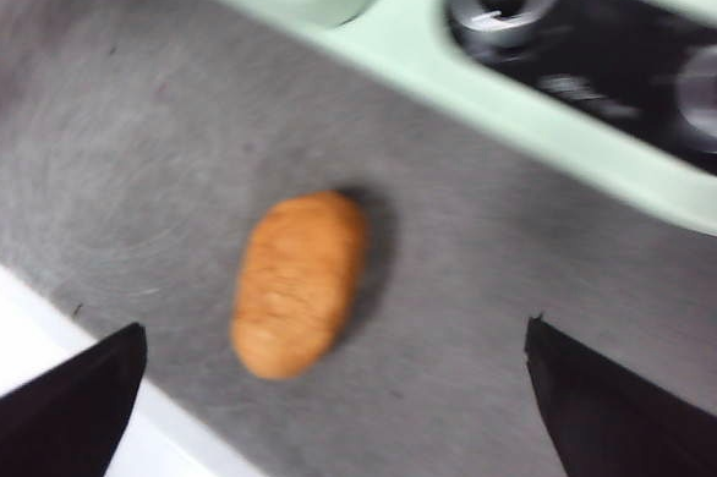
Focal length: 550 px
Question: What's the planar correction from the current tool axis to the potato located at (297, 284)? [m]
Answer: 0.017 metres left; 0.048 metres down

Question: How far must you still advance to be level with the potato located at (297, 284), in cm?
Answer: 11.1 centimetres

